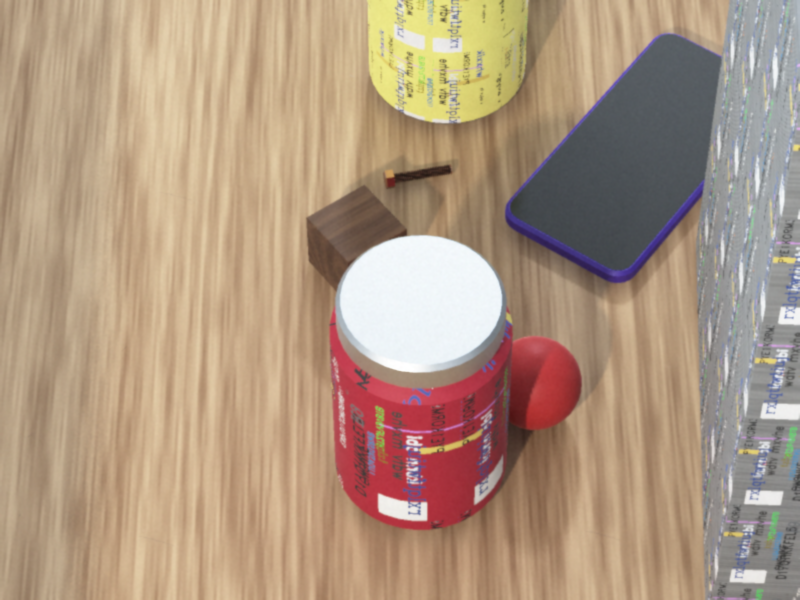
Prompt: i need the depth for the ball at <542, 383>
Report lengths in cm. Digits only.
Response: 106.8

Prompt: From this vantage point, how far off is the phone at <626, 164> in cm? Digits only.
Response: 117.6

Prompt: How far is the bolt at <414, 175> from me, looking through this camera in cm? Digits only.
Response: 117.7

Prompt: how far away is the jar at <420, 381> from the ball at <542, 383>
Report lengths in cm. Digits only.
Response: 10.2

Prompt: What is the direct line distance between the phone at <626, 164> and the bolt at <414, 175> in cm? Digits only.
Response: 9.7

